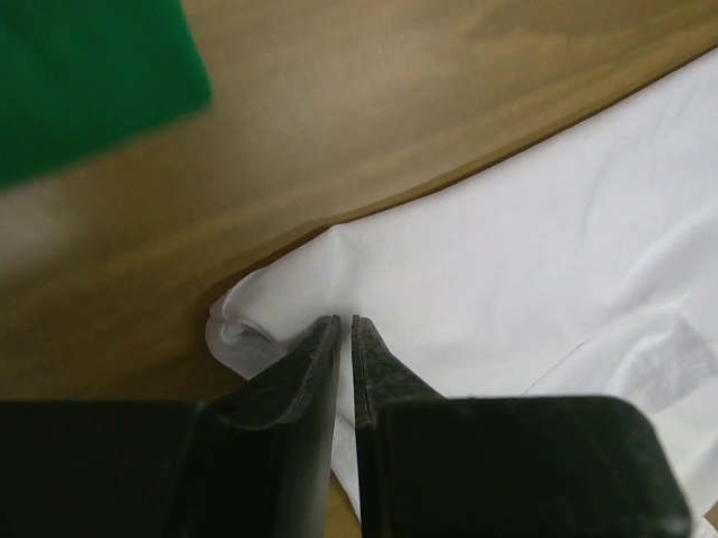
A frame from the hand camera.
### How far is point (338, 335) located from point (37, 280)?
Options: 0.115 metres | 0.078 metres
0.078 metres

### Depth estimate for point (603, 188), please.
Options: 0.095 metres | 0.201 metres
0.201 metres

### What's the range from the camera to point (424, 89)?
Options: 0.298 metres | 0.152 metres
0.152 metres

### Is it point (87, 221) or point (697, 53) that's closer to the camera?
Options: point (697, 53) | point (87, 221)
point (87, 221)

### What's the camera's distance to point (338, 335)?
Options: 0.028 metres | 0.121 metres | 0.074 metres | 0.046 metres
0.121 metres

